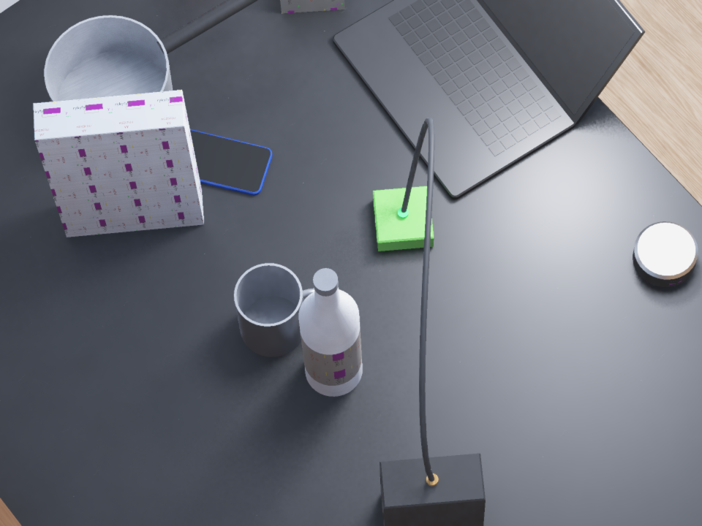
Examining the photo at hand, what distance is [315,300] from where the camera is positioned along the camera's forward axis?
2.914 m

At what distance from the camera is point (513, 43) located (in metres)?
3.319

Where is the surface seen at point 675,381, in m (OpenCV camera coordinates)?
(0.427, 0.156, 3.126)

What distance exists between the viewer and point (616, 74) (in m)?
4.368

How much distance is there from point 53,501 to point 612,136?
910 mm

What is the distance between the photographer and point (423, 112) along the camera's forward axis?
10.771ft

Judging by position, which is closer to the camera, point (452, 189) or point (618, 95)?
point (452, 189)

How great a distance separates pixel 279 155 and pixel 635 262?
512 mm

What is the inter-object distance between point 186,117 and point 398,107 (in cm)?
38.1

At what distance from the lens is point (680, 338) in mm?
3150

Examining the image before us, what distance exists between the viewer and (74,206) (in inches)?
123.93

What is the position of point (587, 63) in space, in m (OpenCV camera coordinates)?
(0.321, -0.272, 3.226)

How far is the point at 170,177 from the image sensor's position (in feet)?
10.156

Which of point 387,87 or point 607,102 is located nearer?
point 387,87

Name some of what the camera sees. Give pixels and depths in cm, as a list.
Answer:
- mug (270,309): 317.9 cm
- can (665,254): 316.2 cm

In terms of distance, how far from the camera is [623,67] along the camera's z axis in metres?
4.374

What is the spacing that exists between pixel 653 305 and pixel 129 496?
0.740m

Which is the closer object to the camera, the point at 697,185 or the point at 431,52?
the point at 431,52
